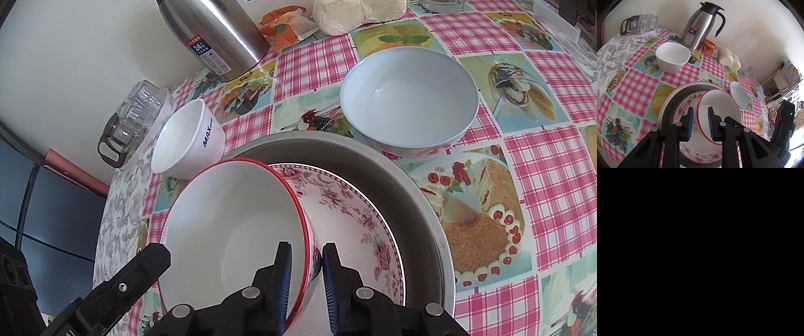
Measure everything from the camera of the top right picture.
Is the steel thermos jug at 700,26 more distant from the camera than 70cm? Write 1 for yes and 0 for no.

0

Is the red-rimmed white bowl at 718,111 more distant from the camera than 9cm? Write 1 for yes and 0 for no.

1

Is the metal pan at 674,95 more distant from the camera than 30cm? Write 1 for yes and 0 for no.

0

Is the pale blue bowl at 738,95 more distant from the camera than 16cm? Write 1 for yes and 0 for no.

1

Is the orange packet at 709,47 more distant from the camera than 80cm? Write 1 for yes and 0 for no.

0

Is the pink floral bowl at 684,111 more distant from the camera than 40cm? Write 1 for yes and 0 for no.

0

